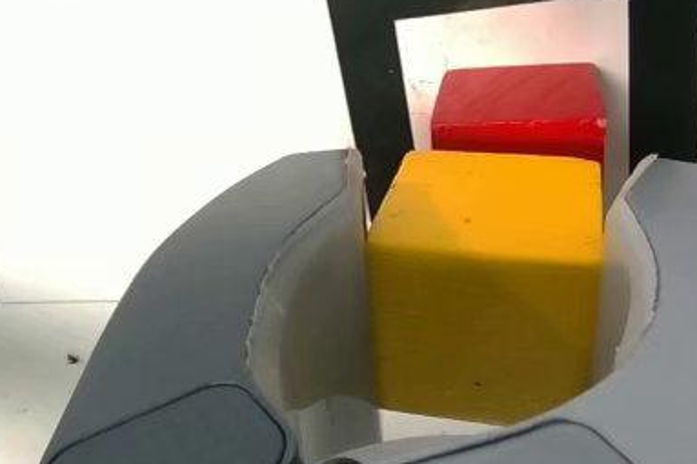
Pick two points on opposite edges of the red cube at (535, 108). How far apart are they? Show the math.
Physical span ~ 4.1 cm
Edges: (437, 99), (604, 115)
Span in the image = sqrt((604 - 437)**2 + (115 - 99)**2) = 168 px
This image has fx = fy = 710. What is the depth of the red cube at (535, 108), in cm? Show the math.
Depth = focal length * physical span / span in the image = 710 * 4.1 / 168 = 17.3 cm
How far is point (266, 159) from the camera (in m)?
0.226
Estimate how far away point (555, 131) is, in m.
0.163
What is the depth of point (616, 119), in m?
0.197
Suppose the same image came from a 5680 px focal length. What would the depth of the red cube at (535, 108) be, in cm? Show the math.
Depth = focal length * physical span / span in the image = 5680 * 4.1 / 168 = 138.6 cm
